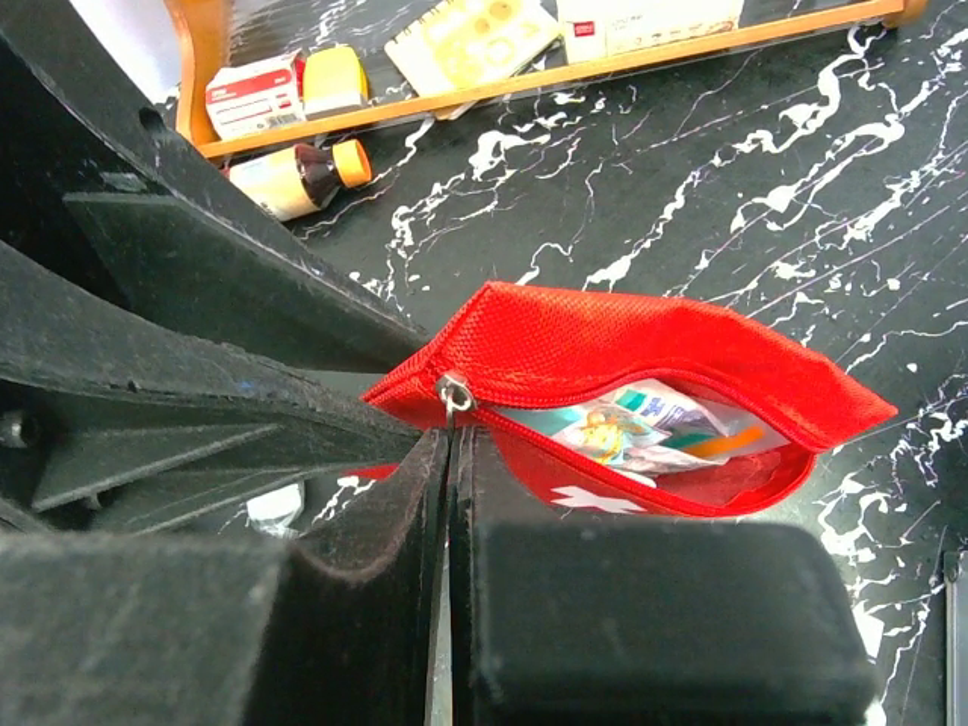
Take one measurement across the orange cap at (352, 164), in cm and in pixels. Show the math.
True size ≈ 2.7 cm
Edge pixels: (345, 143), (359, 184)
Size in pixels = √((359 − 345)² + (184 − 143)²) = 43 px
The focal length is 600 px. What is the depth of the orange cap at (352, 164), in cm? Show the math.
Distance from the camera = focal length × true size ÷ size in pixels = 600 × 2.7 ÷ 43 = 37.7 cm
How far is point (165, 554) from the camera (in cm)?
3.3
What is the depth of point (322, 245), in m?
0.41
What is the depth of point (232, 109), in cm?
42.4
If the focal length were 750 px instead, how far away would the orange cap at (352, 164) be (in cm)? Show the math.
Distance from the camera = focal length × true size ÷ size in pixels = 750 × 2.7 ÷ 43 = 47.1 cm
